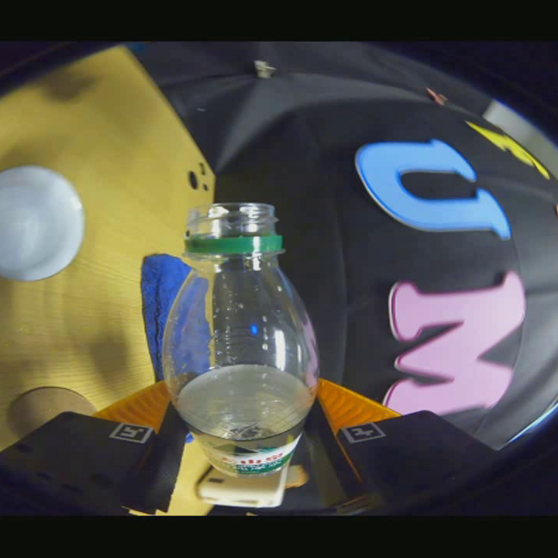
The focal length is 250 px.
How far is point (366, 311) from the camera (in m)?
0.361
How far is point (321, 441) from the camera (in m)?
0.079
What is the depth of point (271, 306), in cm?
8.6
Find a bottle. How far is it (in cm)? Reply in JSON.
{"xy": [239, 342], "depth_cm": 8.4}
